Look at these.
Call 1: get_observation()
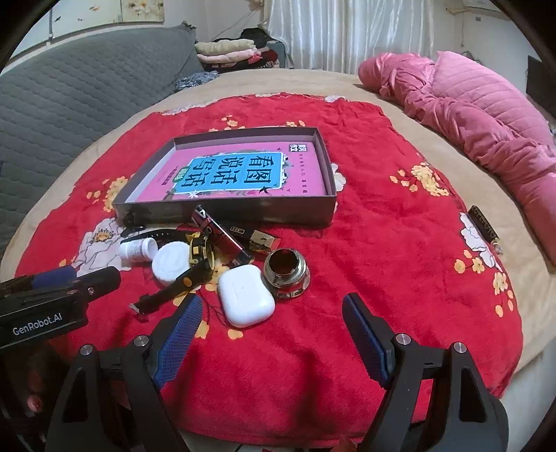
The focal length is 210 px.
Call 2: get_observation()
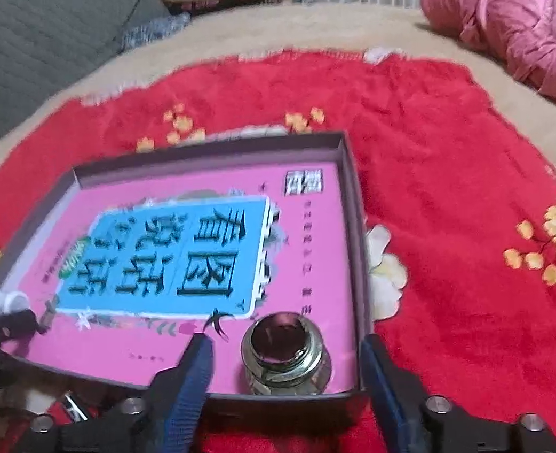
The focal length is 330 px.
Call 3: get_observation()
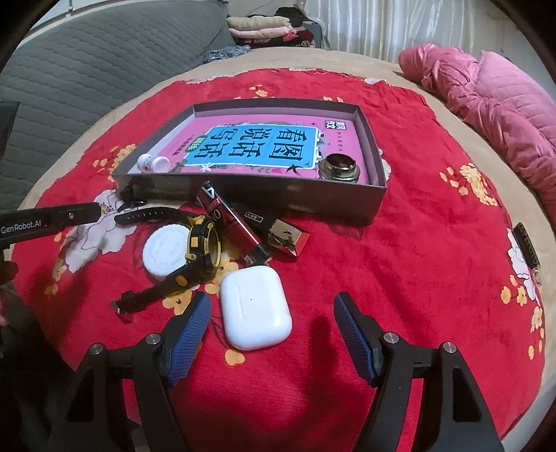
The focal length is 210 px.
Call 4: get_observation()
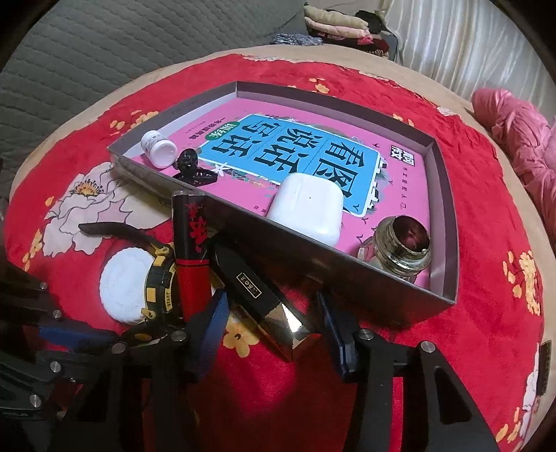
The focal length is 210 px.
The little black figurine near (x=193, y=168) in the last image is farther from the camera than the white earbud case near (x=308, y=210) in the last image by 3.0 centimetres.
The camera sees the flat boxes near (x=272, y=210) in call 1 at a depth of 23.2 centimetres.
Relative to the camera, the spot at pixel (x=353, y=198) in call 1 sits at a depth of 27.1 centimetres.
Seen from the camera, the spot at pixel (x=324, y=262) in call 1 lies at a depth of 20.8 centimetres.
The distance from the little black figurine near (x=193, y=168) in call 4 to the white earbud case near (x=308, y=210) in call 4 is 9.4 centimetres.
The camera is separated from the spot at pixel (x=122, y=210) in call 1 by 24.6 centimetres.
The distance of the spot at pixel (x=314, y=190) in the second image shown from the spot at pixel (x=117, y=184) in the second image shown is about 20.9 centimetres.
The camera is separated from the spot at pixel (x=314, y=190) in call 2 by 26.5 centimetres.
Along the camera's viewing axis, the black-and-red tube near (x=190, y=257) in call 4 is 9.8 centimetres out.
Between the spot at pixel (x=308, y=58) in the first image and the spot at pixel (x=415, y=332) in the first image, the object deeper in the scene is the spot at pixel (x=308, y=58) in the first image.
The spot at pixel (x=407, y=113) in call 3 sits 32.8 centimetres from the camera.
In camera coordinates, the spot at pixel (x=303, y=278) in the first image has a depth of 18.1 centimetres.
